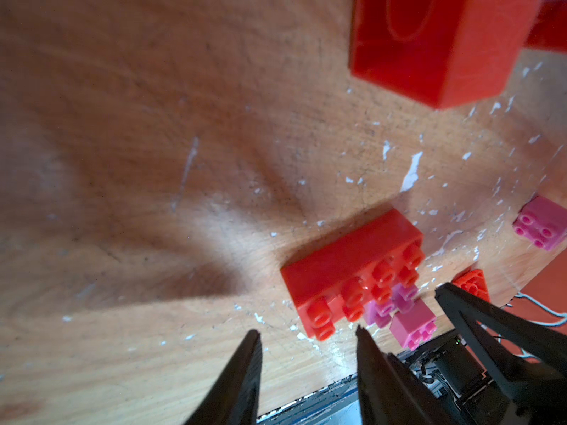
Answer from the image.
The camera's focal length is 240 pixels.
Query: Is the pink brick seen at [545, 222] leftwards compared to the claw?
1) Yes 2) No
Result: 2) No
